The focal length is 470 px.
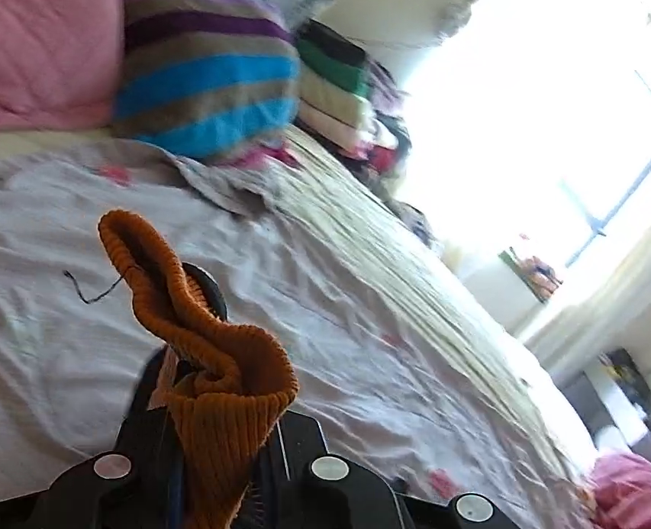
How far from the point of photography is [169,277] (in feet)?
0.32

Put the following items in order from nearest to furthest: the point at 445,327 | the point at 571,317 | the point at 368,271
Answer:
the point at 368,271 < the point at 445,327 < the point at 571,317

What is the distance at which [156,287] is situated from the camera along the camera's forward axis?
0.10 m

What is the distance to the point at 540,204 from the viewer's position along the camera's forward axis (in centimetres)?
309.3

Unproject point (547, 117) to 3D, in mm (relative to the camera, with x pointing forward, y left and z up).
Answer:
(2723, -1487, 924)

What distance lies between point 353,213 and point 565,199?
94.94 inches

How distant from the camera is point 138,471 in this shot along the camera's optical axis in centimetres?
7.1

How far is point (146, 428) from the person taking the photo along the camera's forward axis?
0.08 m

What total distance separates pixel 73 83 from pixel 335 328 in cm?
47.4

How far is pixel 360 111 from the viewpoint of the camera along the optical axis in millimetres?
1874

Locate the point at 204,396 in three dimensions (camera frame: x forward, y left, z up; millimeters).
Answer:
(82, 22, -25)

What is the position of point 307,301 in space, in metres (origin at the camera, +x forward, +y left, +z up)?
(0.641, 0.023, -0.049)

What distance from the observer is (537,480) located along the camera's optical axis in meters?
0.79

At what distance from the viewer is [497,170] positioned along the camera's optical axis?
2858mm

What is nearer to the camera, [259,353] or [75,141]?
[259,353]

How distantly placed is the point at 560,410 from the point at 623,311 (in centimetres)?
166.0

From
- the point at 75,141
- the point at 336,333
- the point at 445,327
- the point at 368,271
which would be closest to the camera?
the point at 75,141

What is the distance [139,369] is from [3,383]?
4.52 inches

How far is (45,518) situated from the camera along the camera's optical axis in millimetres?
54

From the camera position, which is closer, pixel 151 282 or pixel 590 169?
pixel 151 282

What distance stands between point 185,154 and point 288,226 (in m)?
0.21

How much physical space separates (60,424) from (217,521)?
8.19 inches

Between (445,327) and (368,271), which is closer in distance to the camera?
(368,271)
